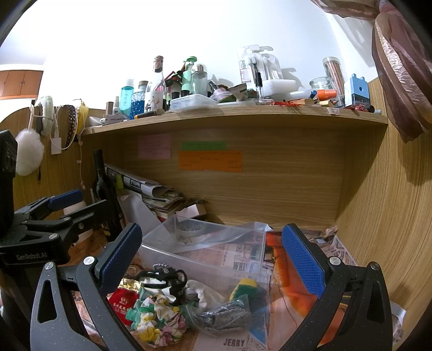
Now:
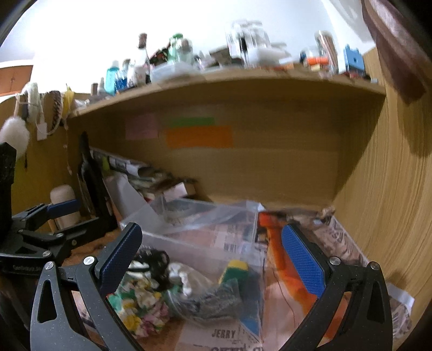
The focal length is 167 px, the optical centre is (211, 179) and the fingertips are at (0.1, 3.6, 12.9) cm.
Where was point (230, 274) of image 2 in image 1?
[241, 290]
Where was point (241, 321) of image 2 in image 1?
[250, 331]
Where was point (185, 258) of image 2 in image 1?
[197, 275]
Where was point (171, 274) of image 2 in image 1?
[187, 291]
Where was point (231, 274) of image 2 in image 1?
[242, 291]
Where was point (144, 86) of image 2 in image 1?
[163, 113]
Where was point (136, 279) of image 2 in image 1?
[154, 294]
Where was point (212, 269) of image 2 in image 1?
[222, 286]
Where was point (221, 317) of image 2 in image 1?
[232, 328]
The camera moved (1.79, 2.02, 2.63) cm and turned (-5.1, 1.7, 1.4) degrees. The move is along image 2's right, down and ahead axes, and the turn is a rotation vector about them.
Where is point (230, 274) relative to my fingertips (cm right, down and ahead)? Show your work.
Match in image 1: (241, 290)
Lens distortion: too large to triangulate
Depth ~ 20.7 cm
Right of the camera ~ 2.6 cm
Down from the camera ~ 13.4 cm
From the fingertips = (right, down, depth) - fingertips = (2.6, 13.4, 20.7) - (0.1, 3.6, 12.9) = (2.5, 9.8, 7.8) cm
Would closing now pinch that exact spot? no
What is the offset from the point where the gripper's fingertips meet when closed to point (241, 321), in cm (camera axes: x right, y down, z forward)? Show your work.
Match in image 1: (250, 331)
Lens distortion: too large to triangulate
Depth ~ 16.8 cm
Right of the camera ~ 4.2 cm
Down from the camera ~ 20.0 cm
From the fingertips = (right, down, depth) - fingertips = (4.2, 20.0, 16.8) - (0.1, 3.6, 12.9) = (4.1, 16.4, 3.9) cm
Would closing now pinch that exact spot? no
